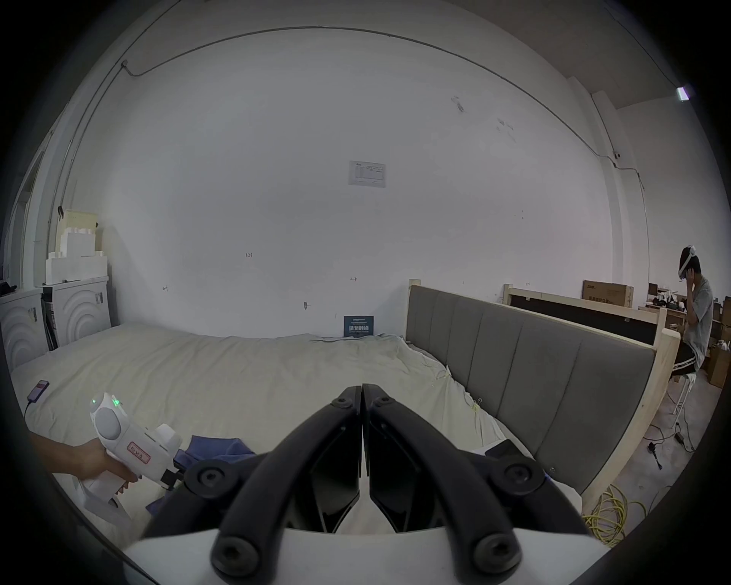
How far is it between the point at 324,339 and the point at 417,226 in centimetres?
87.5

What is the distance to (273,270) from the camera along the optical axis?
1.150m

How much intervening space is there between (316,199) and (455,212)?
901 millimetres

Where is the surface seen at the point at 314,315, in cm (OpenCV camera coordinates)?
(-29.8, 12.9, 122.3)

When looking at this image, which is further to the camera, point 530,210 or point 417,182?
point 530,210

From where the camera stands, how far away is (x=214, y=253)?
106.4cm

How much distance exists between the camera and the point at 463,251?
1.359 m

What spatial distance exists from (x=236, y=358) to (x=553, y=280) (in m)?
2.567

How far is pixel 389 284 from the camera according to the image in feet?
4.223

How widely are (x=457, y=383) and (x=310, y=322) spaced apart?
0.870m

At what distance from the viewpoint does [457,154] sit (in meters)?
1.264

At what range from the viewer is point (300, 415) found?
50.5cm

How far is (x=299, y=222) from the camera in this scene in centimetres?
114.6

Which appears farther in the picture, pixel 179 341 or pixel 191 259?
pixel 191 259

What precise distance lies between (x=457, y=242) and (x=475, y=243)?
15.7 cm

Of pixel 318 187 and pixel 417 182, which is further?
pixel 417 182

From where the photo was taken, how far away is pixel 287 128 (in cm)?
103.9

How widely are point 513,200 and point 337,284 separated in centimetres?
155.3

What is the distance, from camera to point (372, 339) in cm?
116.2

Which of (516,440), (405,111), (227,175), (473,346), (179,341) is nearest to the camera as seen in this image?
(516,440)

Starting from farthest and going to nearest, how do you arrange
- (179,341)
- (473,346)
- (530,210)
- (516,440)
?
(530,210), (179,341), (473,346), (516,440)

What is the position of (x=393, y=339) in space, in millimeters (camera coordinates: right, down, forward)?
(147, 250, 1144)

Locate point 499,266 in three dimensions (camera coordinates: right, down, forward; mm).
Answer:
(1011, -206, 1434)
